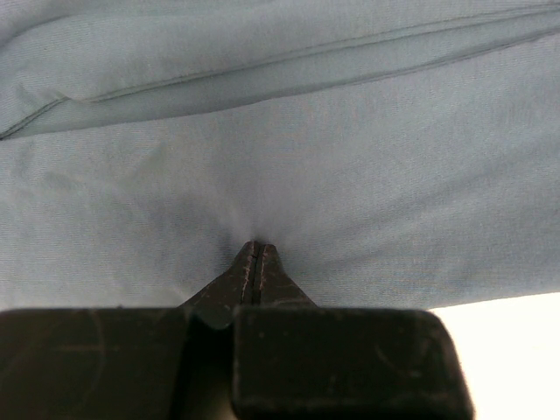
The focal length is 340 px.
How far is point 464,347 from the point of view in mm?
165

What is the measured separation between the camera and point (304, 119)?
0.13m

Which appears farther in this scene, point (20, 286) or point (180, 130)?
point (20, 286)

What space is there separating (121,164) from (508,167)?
148 millimetres

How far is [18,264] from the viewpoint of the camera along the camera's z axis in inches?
6.33

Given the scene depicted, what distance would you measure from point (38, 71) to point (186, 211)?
7.6cm

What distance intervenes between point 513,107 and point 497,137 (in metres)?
0.01

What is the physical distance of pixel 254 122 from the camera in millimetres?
129

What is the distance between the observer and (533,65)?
0.360ft

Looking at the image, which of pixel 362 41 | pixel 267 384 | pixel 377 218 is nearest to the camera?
pixel 267 384

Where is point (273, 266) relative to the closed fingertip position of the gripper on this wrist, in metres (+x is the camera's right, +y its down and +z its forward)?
(0.005, 0.001, -0.037)

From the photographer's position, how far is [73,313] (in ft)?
0.12

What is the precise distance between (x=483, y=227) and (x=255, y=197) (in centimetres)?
9.0

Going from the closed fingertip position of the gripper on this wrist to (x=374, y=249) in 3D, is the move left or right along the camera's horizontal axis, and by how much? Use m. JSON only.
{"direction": "right", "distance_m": 0.047}

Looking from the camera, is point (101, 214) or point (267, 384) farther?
point (101, 214)

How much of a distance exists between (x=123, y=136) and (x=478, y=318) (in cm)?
17.5

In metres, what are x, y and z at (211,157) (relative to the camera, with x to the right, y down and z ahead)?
(-0.024, -0.022, 0.135)

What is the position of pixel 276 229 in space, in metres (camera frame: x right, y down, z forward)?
(0.001, 0.007, 0.143)

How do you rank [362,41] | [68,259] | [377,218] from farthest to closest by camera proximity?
[68,259] > [377,218] > [362,41]

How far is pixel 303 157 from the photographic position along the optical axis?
0.13 m

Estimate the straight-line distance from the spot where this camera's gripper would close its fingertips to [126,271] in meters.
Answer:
0.06

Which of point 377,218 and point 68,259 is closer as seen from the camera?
point 377,218

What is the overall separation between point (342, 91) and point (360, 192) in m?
0.04

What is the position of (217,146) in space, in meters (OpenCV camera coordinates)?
(-0.022, -0.026, 0.134)

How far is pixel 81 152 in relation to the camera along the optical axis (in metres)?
0.14

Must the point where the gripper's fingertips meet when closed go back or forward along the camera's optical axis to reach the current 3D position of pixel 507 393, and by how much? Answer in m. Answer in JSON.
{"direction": "forward", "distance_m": 0.026}

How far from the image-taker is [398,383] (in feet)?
0.10
